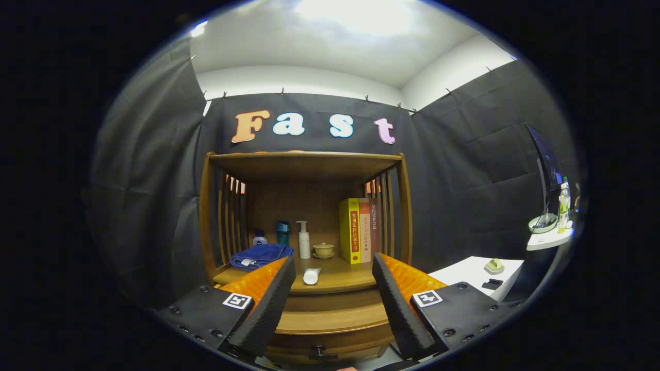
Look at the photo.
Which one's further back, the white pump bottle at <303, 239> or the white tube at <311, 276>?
That would be the white pump bottle.
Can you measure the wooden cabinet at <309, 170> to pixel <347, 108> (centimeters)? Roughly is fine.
Straight line: 124 centimeters.
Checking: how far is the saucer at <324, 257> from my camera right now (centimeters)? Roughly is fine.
It's 65 centimeters away.
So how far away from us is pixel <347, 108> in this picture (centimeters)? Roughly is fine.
Estimated at 146 centimeters.
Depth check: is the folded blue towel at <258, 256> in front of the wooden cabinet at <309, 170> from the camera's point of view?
Yes
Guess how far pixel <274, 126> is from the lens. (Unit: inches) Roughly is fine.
It's roughly 47 inches from the lens.
